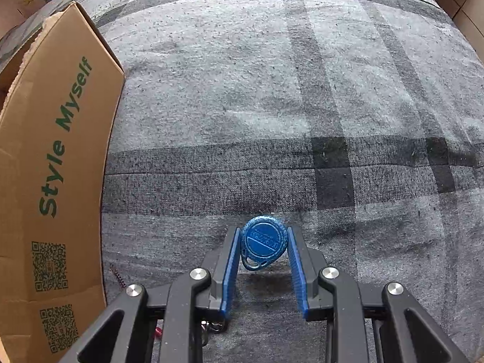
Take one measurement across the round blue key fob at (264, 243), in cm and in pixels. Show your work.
True size ≈ 3.0 cm
Edges: (264, 215), (265, 267)
Size in the image = sqrt((265 - 264)^2 + (267 - 215)^2) = 52 px
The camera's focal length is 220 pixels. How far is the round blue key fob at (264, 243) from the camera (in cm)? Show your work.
Depth = focal length * true size / size in the image = 220 * 3.0 / 52 = 12.7 cm
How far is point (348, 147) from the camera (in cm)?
16.1
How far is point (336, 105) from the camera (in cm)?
17.1
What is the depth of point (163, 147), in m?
0.164
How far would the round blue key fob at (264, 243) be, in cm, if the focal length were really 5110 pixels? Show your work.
Depth = focal length * true size / size in the image = 5110 * 3.0 / 52 = 294.8 cm
